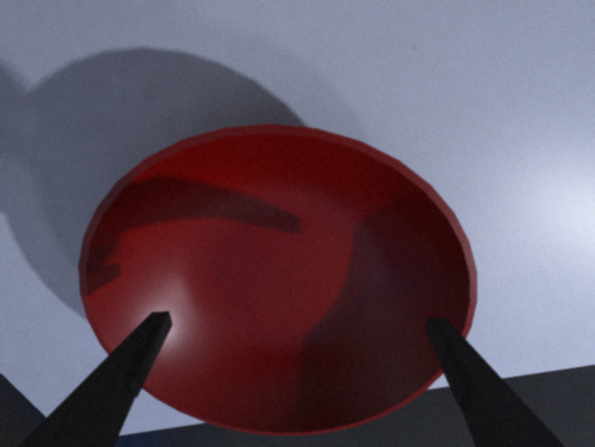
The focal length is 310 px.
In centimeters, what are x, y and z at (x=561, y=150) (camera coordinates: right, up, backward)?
(12.4, 3.4, -14.5)

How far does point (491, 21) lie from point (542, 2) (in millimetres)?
19

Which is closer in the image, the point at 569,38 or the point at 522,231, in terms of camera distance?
the point at 569,38

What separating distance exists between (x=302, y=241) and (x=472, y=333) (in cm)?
12.9

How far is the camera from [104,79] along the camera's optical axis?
13.5 cm

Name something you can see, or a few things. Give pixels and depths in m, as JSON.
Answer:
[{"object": "bowl", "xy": [279, 277], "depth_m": 0.176}]

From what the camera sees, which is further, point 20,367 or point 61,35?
point 20,367

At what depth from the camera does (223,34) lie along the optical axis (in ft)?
0.416

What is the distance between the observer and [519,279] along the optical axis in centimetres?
17.8

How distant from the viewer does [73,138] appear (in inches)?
5.80

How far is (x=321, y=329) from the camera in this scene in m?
0.193

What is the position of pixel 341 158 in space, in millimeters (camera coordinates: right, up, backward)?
(17, 25, -119)

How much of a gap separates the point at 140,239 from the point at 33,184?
0.069 meters

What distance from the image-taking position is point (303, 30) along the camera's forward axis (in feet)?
0.412

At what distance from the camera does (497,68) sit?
0.130 metres

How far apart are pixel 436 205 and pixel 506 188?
6.7 centimetres

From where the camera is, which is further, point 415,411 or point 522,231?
point 415,411

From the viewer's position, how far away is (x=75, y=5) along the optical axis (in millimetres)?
123
